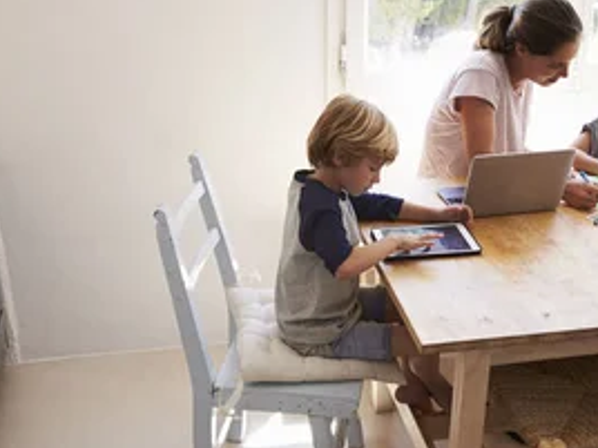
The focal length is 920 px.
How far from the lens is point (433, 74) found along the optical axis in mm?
3167

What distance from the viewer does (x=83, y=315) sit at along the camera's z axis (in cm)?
331

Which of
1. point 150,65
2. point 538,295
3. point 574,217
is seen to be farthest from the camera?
point 150,65

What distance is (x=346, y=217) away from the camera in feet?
7.56

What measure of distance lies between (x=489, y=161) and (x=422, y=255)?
33 centimetres

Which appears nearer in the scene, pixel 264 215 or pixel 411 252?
pixel 411 252

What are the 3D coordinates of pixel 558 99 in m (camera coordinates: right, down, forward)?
(0.93, -0.44, 3.26)

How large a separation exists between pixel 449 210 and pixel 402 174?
0.88 m

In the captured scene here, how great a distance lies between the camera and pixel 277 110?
3119 mm

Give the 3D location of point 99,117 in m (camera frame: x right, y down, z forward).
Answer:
(-0.64, -0.34, 3.05)

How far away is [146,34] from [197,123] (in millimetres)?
323

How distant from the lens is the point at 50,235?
10.4ft

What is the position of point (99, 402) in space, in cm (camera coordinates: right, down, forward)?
(-67, 61, 310)

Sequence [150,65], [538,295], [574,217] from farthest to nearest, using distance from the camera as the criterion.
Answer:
[150,65], [574,217], [538,295]

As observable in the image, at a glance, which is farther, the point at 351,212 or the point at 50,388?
the point at 50,388

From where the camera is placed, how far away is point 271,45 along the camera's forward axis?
3.05 meters

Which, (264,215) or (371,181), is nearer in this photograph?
(371,181)

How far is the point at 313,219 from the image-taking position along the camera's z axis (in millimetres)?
2187

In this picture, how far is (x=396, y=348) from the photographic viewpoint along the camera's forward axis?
94.5 inches

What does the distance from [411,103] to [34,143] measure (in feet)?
4.13

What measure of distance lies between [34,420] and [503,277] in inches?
66.3

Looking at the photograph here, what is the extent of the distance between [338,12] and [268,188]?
633 mm

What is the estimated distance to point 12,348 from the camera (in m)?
3.32
